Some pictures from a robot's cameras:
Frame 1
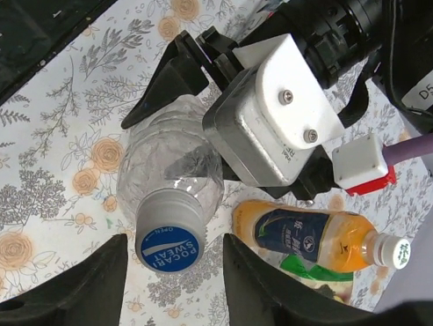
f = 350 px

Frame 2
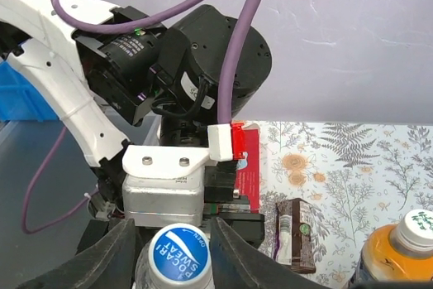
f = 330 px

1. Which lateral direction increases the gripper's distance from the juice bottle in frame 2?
left
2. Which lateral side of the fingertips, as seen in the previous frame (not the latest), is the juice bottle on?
right
